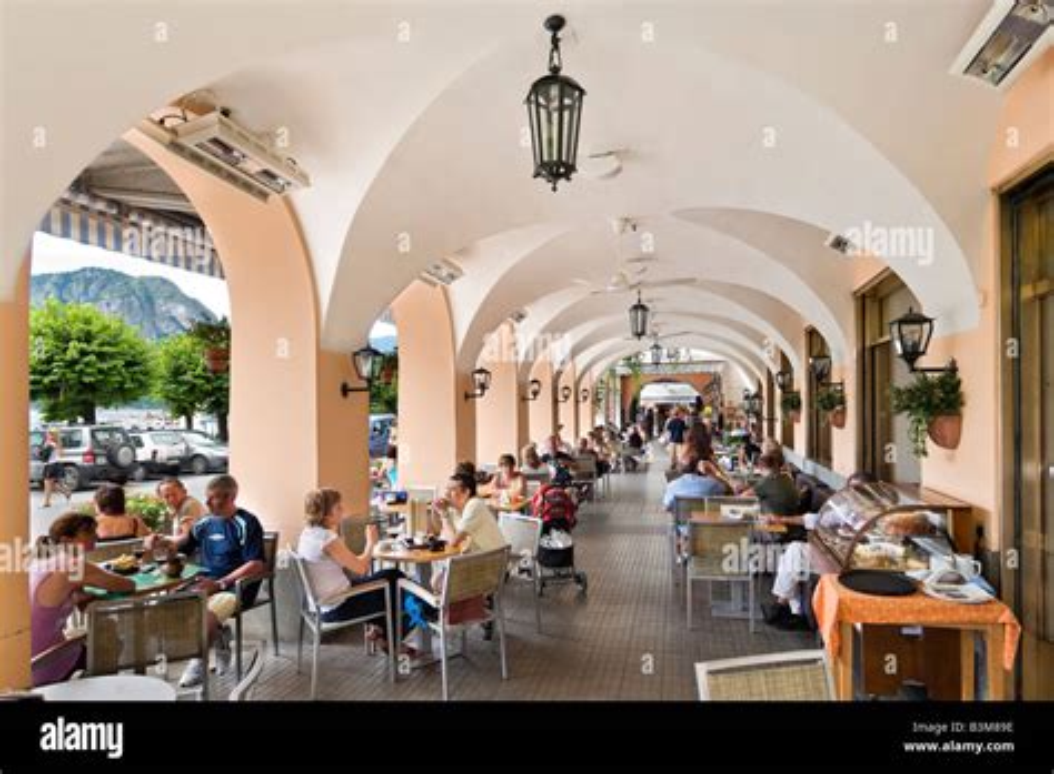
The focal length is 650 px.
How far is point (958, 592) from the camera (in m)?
3.066
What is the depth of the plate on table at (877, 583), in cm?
319.8
